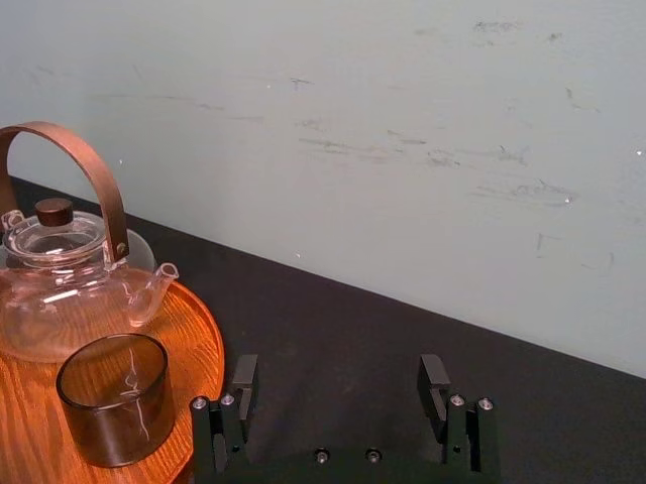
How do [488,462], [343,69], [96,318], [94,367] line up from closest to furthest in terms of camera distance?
[488,462] < [94,367] < [96,318] < [343,69]

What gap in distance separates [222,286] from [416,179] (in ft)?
0.805

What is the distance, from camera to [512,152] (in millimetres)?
360

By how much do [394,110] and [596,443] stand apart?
0.334m

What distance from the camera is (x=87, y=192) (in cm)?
63.5

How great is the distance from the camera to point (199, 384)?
0.324 meters

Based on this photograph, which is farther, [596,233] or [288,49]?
[288,49]

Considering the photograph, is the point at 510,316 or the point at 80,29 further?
the point at 80,29

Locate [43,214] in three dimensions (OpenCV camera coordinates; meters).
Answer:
(-0.225, -0.027, 0.314)

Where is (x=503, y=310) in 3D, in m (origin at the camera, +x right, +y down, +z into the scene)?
(0.189, 0.066, 0.421)

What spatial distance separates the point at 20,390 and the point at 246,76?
36.3 centimetres

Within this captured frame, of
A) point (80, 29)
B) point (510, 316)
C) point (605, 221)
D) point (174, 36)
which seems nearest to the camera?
point (605, 221)

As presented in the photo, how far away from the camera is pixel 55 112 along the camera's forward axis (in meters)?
0.595

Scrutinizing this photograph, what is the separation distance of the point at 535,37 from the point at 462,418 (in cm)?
31.5

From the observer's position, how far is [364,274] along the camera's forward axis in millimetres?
475

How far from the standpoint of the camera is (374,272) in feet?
1.538

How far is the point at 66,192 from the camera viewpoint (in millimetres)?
657

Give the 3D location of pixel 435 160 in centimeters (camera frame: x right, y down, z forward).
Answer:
(10.8, -8.6, 39.1)

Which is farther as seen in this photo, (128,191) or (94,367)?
(128,191)

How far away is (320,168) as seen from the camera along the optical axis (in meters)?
0.446

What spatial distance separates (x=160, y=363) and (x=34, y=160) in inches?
22.86

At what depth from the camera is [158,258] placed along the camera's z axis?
1.641 ft

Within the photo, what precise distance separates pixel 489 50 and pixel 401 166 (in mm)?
127
